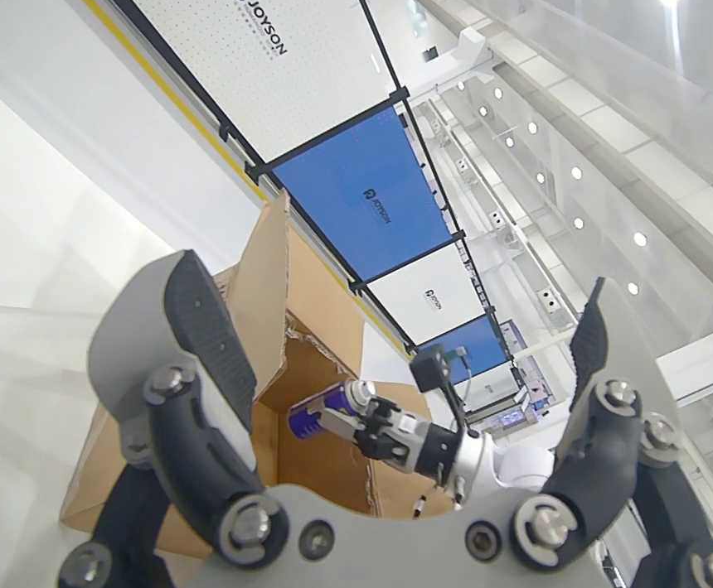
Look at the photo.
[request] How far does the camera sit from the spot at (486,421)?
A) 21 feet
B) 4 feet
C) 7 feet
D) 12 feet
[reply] A
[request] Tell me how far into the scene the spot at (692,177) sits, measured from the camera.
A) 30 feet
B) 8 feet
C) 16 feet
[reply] C
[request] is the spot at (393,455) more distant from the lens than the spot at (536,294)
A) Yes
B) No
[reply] B
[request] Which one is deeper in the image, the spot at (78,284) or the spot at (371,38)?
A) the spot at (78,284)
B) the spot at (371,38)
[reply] B
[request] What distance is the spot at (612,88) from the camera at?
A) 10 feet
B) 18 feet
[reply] B
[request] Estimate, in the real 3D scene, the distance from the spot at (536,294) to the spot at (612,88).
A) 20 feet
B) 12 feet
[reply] B
